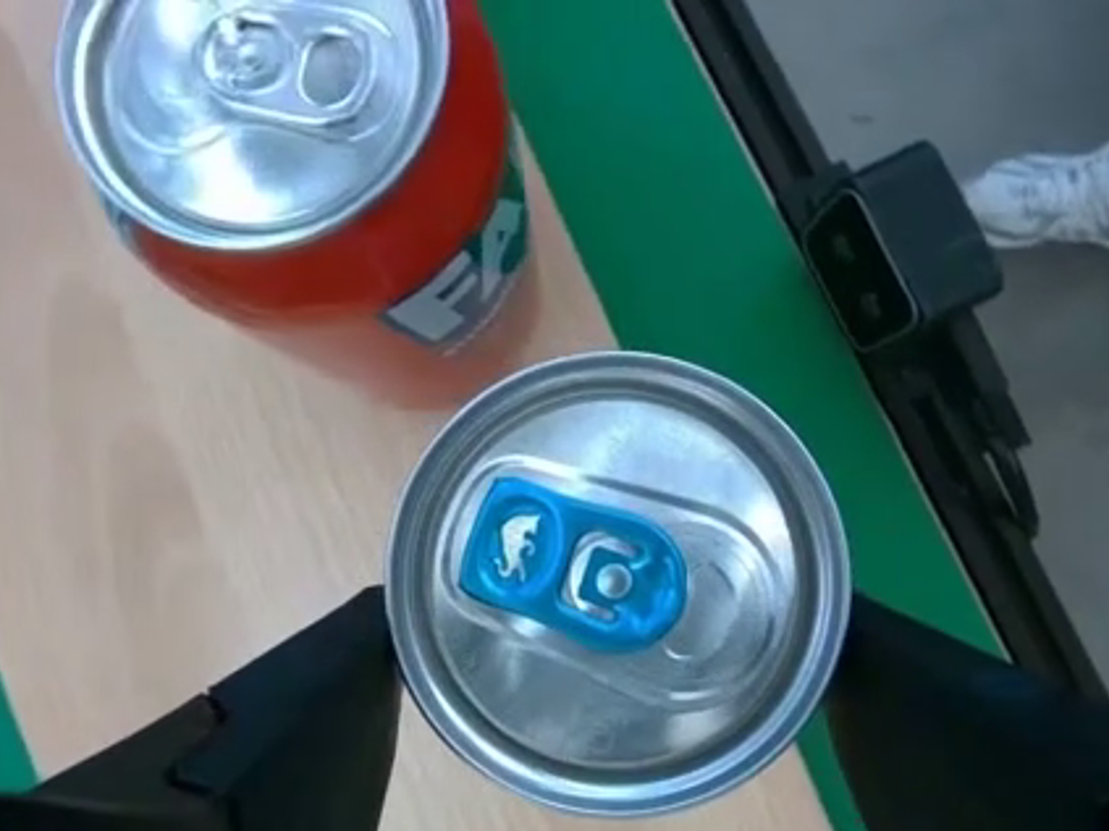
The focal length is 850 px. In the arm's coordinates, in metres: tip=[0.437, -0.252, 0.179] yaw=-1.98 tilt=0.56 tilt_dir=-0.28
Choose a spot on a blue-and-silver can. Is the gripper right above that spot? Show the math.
Blue-and-silver can: pixel (620, 578)
Where the gripper would land: (609, 627)
Error right in the picture ≈ 0.001 m
Error up in the picture ≈ 0.005 m
Picture right, in the arm's axes = (cos(yaw), sin(yaw)) = (cos(-1.98), sin(-1.98)) = (-0.398, -0.917)
Picture up, in the arm's axes = (-sin(yaw), cos(yaw)) = (0.917, -0.398)
Move = error right × picture right + error up × picture up = 0.001 × (-0.398, -0.917) + 0.005 × (0.917, -0.398) = (0.004, -0.003) m
New position = tip + move = (0.437, -0.252) + (0.004, -0.003) = (0.441, -0.255) m
Length of the move = √(0.004² + (-0.003)²) = 0.005 m
Lined up (within 0.02 m)? 0.005 < 0.02, so yes
